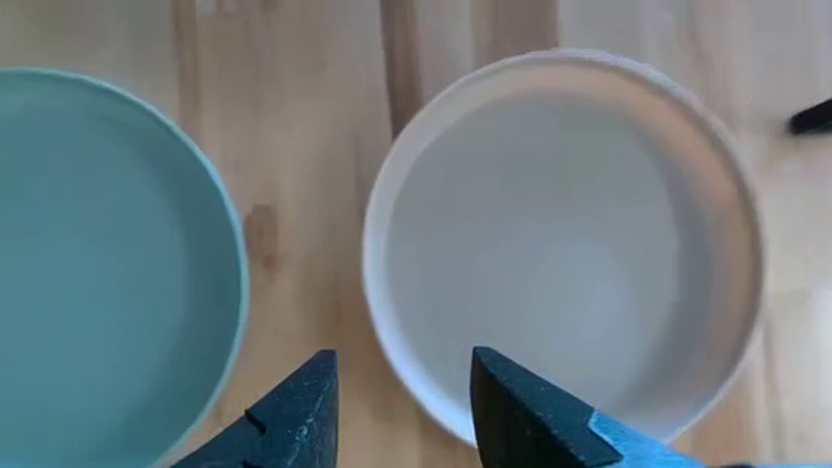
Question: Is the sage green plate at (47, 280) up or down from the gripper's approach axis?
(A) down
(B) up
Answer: A

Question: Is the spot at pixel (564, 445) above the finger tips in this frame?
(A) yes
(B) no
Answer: B

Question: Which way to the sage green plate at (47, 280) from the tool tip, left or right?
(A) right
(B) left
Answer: B

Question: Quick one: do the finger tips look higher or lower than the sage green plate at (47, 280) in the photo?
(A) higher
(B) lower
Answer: B

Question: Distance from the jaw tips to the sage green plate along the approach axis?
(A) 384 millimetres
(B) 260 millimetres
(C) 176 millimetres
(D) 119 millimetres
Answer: D

